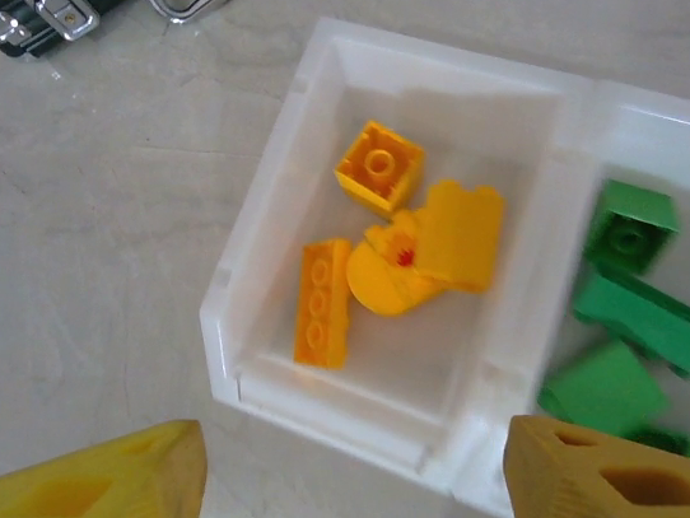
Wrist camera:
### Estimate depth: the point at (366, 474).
257mm

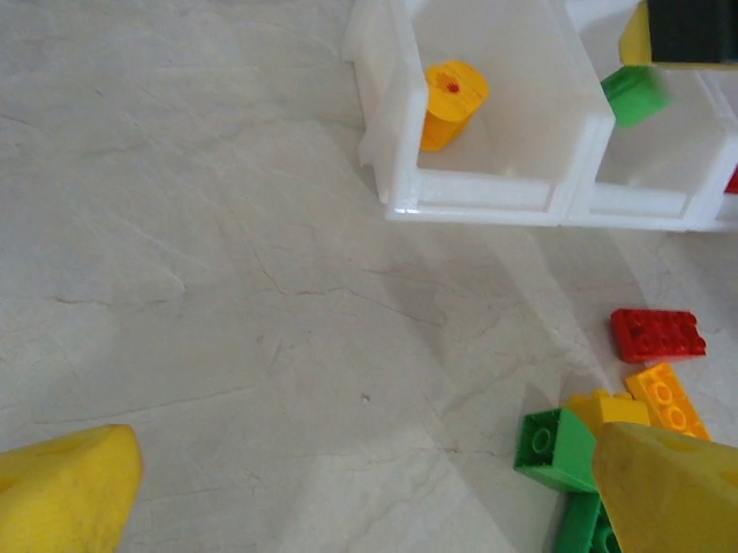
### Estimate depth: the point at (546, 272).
304mm

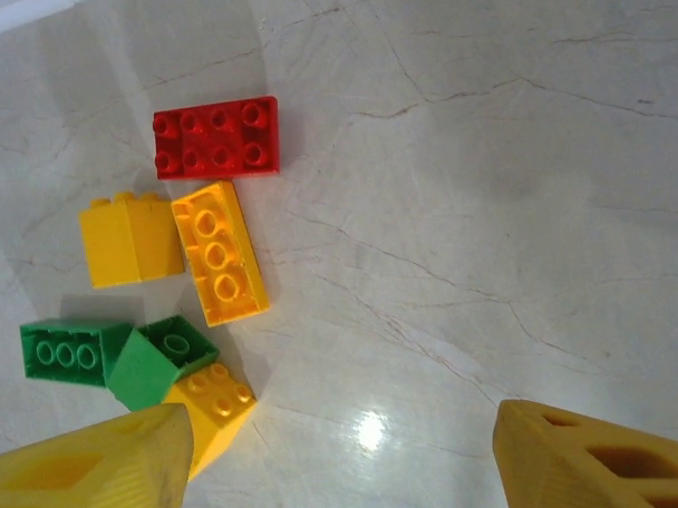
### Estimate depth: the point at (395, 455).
198mm

